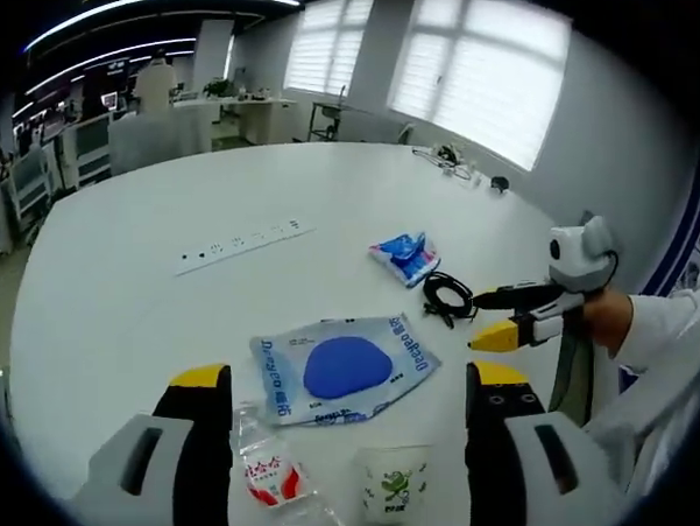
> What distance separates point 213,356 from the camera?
approximately 24.9 cm
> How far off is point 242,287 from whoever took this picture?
approximately 34.2 cm
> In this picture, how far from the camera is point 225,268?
approximately 36.0 cm
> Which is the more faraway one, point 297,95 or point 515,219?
point 297,95
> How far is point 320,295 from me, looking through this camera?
approximately 36.8 cm
